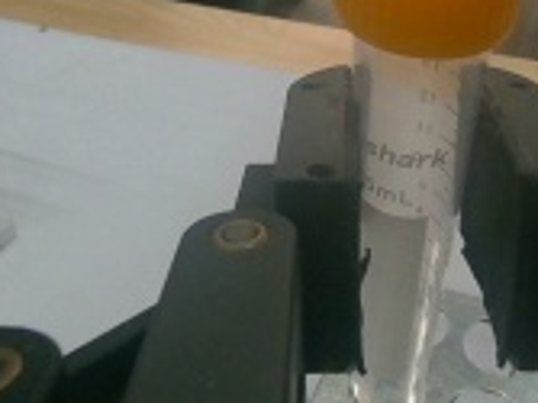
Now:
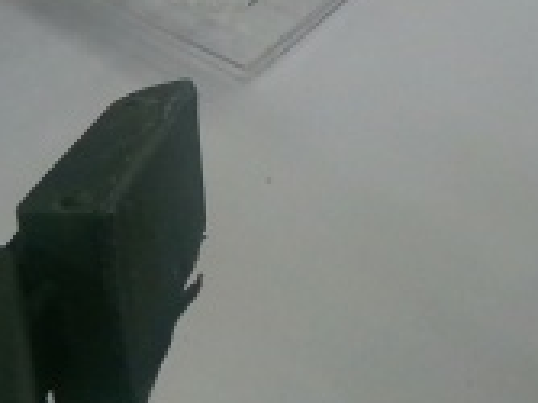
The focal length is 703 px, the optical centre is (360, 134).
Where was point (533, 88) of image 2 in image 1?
hidden
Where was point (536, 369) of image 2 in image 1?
out of view
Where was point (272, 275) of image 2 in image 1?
out of view
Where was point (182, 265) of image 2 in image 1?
on the gripper
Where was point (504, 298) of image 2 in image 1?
out of view
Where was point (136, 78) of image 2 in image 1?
out of view
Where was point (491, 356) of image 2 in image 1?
out of view
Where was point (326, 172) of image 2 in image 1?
out of view
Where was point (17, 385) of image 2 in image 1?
on the gripper
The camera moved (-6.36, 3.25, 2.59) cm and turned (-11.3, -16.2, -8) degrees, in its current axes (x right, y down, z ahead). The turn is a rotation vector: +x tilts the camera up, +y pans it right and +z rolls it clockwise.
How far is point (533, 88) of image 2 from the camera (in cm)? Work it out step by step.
Same point in image 1: hidden, so can't triangulate
Estimated depth ~ 26.8 cm
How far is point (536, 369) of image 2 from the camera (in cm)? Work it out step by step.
Same point in image 1: out of view, so can't triangulate
Estimated depth ~ 19.2 cm
